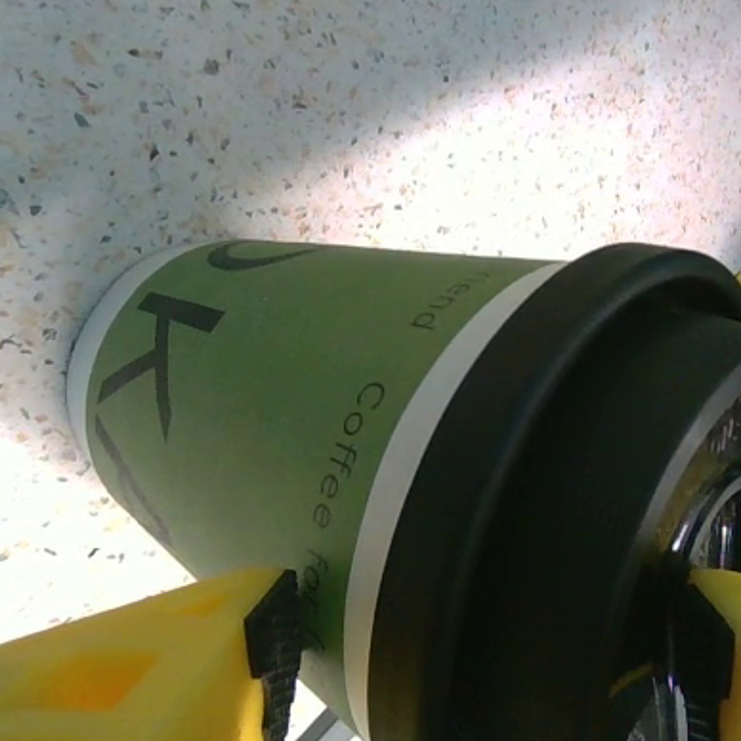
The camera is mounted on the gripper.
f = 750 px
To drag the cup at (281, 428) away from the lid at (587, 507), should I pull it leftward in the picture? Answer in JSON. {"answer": "yes"}
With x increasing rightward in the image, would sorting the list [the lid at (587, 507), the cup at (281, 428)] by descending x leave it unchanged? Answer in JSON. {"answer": "yes"}
